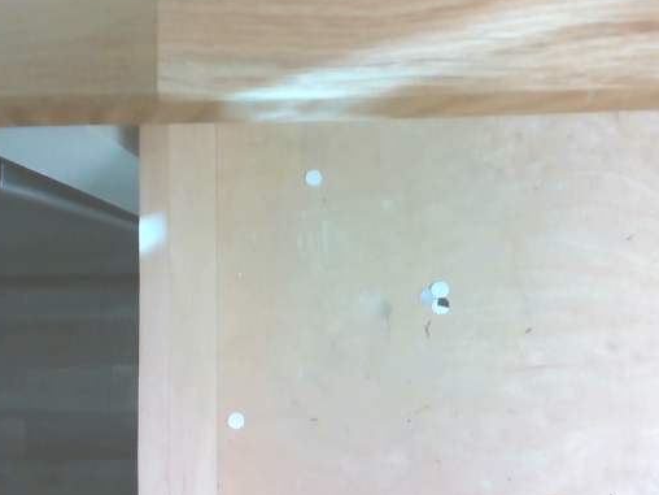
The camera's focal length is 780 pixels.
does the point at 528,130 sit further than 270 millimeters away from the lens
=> Yes.
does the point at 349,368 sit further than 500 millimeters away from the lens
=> No.
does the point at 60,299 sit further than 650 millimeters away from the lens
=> Yes.
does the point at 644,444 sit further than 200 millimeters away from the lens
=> Yes.
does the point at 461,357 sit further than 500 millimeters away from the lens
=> No.
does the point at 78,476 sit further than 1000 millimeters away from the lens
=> Yes.
